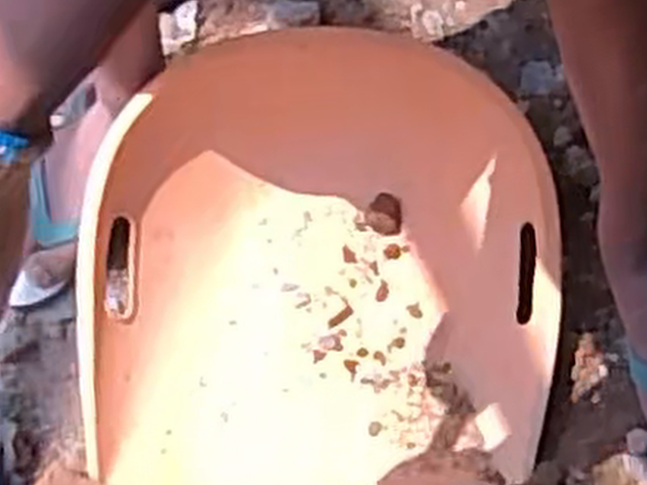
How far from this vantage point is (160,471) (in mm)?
949

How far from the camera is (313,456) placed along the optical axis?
3.119 feet

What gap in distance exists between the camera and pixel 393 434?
37.31 inches

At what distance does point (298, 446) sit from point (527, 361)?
0.21m

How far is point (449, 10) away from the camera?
1.12 meters

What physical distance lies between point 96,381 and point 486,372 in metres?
0.33

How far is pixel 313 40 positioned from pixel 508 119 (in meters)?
0.22

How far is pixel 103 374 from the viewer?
0.96 metres

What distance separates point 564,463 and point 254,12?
0.54 metres

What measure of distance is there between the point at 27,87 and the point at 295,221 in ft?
2.09

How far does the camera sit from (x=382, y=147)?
107.3cm

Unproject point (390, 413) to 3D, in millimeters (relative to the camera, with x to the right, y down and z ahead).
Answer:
(58, 148, 961)

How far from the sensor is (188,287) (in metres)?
1.05

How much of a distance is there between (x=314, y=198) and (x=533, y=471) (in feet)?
1.14

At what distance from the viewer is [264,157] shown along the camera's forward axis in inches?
43.43

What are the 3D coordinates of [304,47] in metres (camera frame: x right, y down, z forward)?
(-0.018, -0.189, 1.110)

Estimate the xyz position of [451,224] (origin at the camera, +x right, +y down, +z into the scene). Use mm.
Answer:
(116, -16, 1020)

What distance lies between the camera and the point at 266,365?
3.292ft
